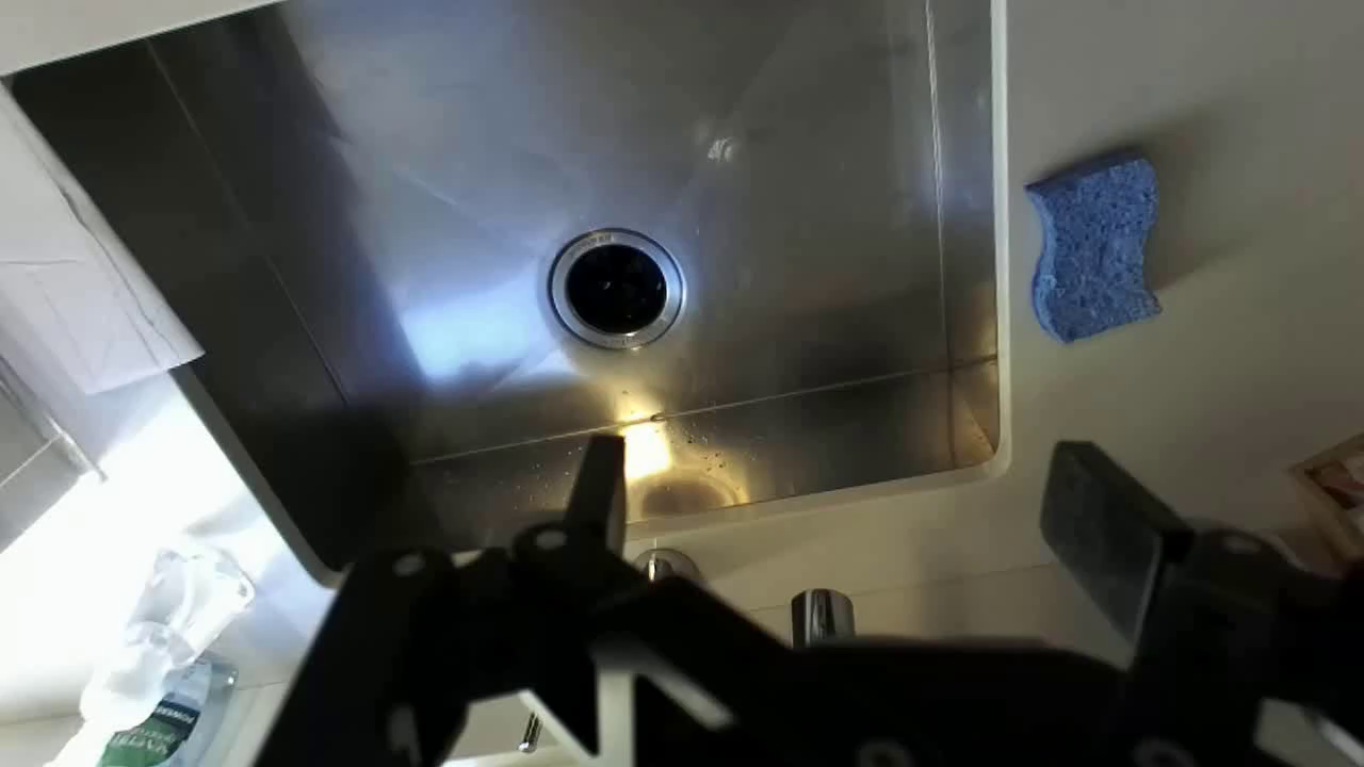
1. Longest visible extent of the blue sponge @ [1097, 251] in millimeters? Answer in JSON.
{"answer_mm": 111}
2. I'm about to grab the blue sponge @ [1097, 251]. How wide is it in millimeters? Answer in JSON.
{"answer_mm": 62}
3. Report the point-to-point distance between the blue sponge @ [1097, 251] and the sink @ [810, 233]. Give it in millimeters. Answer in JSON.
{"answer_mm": 246}
